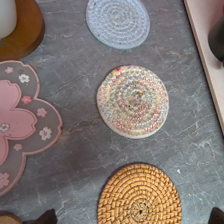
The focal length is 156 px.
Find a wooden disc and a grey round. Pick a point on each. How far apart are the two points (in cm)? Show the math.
Wooden disc: pixel (15, 41), depth ≈ 20.0 cm
Grey round: pixel (118, 19), depth ≈ 25.0 cm
Offset in the image plane ≈ 14.0 cm
Depth offset = 25.0 - 20.0 = 5.0 cm
Total distance = sqrt(offset in the image plane^2 + depth offset^2) = sqrt(14.0^2 + 5.0^2) = 14.9 cm
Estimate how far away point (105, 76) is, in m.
0.230
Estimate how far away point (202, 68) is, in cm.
27.6
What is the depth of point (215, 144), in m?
0.247
